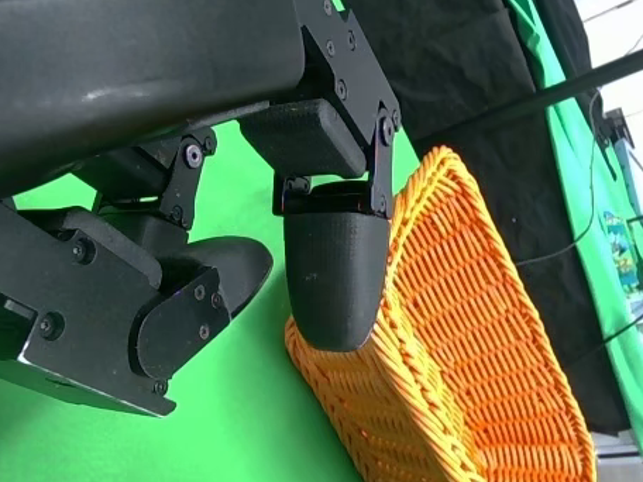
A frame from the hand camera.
**Report the depth value at the point at (640, 17).**
around 1593 millimetres

**Which of these is closer to the viewer: the point at (498, 137) or the point at (370, 272)?**
the point at (370, 272)

**Depth estimate for the point at (34, 323), please.**
around 76 millimetres

**Camera-to-point at (422, 334) range?**
around 420 millimetres

